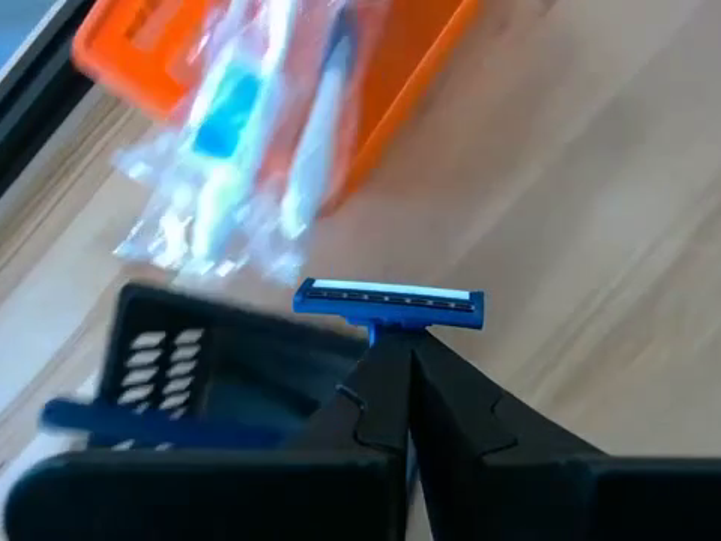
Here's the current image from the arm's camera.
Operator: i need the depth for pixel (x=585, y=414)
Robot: 196 mm.
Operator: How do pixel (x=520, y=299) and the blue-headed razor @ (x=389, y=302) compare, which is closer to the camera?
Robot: The blue-headed razor @ (x=389, y=302).
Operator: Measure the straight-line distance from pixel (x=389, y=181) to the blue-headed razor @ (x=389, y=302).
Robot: 122 mm.
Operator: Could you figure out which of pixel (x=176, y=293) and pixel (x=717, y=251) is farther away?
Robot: Pixel (x=717, y=251).
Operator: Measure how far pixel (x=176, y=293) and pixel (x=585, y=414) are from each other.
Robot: 165 mm.
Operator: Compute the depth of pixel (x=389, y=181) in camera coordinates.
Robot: 212 mm.
